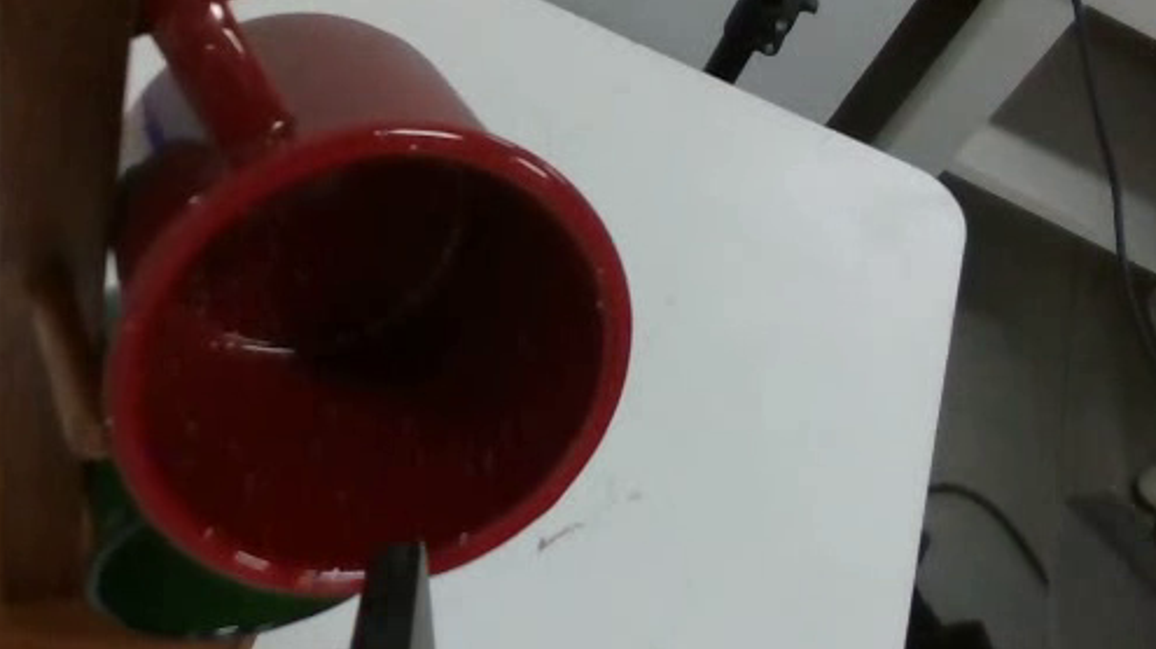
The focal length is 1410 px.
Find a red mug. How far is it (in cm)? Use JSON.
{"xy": [372, 344], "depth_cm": 35.6}
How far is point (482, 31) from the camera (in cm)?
65.9
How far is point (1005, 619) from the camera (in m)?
1.251
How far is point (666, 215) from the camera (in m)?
0.632
